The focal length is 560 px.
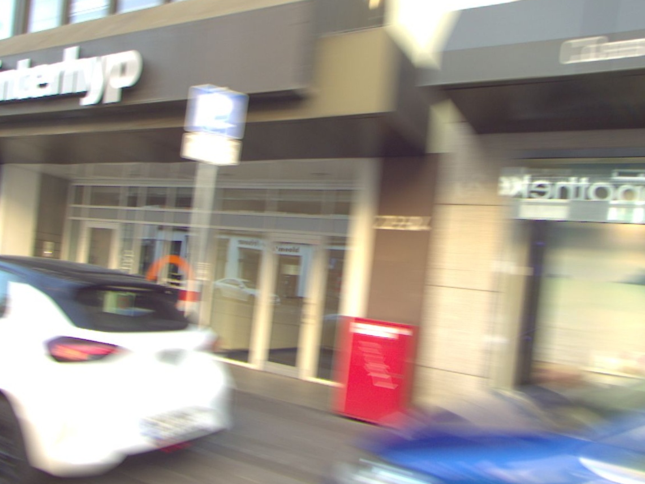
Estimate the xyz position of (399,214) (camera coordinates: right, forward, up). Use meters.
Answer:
(0.88, 6.58, 0.30)

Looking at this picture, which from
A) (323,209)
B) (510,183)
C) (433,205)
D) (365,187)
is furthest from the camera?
(323,209)

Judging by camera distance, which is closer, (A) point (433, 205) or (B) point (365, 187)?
(A) point (433, 205)

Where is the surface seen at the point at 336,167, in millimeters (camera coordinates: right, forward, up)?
(169, 7359, 919)

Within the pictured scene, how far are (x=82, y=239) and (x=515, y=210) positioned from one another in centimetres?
885

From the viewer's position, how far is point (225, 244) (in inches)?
397

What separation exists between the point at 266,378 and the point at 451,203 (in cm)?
412

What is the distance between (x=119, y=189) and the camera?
1098 centimetres

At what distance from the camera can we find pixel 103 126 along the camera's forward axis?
6957mm

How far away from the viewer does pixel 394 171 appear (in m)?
6.68

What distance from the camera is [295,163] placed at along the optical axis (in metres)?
7.41

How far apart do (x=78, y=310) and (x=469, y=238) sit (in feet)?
13.6

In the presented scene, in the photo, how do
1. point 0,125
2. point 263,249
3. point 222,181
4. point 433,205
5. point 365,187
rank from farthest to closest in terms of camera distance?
point 263,249 > point 222,181 > point 0,125 > point 365,187 > point 433,205

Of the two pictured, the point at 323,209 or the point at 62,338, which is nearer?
the point at 62,338

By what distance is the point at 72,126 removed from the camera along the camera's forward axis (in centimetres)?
719

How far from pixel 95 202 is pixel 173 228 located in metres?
3.38

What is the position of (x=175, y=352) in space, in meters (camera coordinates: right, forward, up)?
(-1.01, 3.73, -0.73)

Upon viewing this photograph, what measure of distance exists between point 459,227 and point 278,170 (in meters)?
2.80

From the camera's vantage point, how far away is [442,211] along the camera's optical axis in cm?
626

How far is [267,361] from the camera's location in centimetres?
1023

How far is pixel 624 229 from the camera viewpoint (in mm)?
5867

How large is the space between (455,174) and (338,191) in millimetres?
2726

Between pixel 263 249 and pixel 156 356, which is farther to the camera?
pixel 263 249
